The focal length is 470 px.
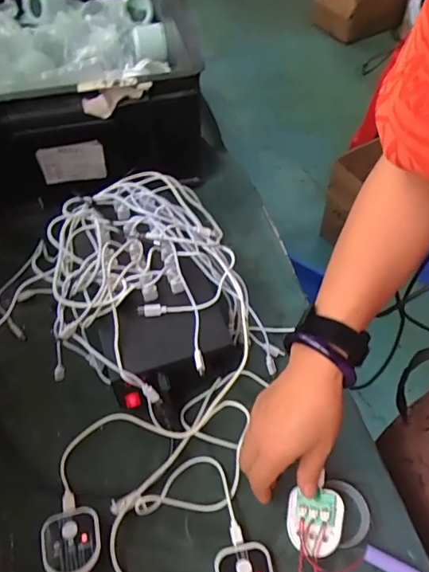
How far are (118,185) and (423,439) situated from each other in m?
0.448

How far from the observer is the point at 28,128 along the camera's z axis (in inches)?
21.75

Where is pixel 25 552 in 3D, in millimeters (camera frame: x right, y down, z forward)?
(-173, 243, 415)

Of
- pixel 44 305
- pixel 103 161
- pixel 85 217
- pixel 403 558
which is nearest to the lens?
pixel 403 558

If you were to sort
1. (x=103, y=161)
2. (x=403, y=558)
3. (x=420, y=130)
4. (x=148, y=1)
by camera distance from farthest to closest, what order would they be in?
(x=148, y=1), (x=103, y=161), (x=403, y=558), (x=420, y=130)

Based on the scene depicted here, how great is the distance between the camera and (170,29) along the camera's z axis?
0.750 meters

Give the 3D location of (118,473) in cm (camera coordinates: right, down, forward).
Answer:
(-9.8, 19.2, 47.1)

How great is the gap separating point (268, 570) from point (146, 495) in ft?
0.421

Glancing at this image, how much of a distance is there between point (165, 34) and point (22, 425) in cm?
60.9

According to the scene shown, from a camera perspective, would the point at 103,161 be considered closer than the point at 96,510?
No

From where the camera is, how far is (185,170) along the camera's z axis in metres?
0.698

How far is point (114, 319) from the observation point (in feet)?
1.522

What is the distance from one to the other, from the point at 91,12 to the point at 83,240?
17.13 inches

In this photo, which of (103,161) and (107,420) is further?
(103,161)

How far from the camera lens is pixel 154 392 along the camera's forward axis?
1.502 feet

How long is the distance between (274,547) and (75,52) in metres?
0.716

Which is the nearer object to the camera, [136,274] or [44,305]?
[136,274]

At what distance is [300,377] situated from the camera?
397 millimetres

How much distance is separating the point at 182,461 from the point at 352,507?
17.0 centimetres

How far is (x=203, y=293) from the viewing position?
50.4 centimetres

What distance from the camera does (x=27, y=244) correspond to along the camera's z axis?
663mm

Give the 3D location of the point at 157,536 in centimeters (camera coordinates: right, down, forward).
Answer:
(-5.4, 23.6, 43.1)

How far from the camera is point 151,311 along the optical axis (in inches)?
19.00
